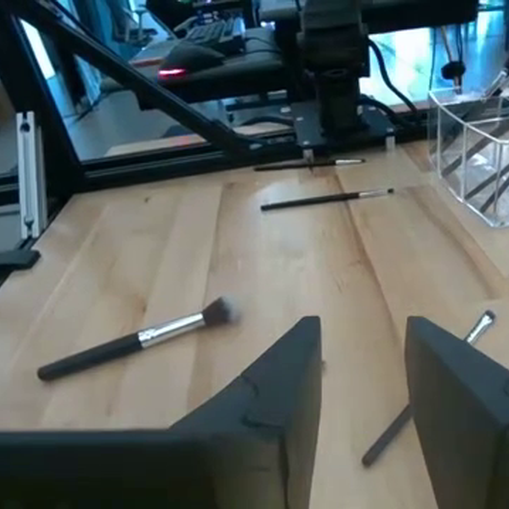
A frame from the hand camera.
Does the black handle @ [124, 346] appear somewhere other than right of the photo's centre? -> yes
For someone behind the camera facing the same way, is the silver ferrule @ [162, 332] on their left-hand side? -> yes
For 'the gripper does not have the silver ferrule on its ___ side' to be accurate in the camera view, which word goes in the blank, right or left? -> right
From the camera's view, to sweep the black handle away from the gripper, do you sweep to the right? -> no
